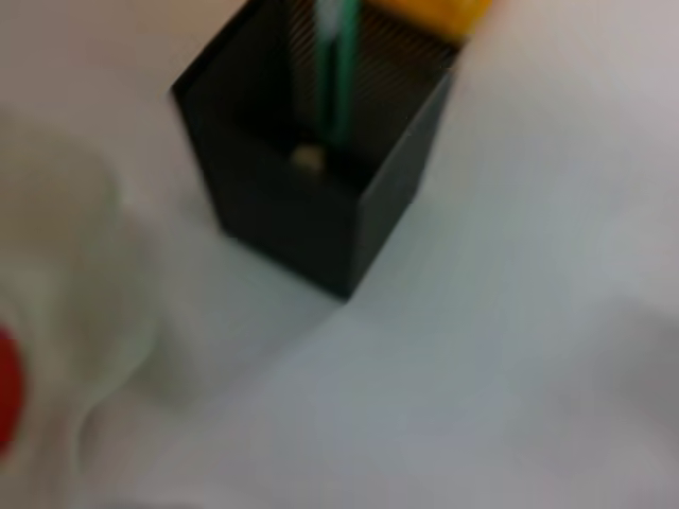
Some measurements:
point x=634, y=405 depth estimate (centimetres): 28
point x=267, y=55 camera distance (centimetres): 26
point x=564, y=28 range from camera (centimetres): 37
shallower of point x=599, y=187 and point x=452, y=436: point x=452, y=436
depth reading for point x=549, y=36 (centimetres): 37
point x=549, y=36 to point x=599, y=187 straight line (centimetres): 10
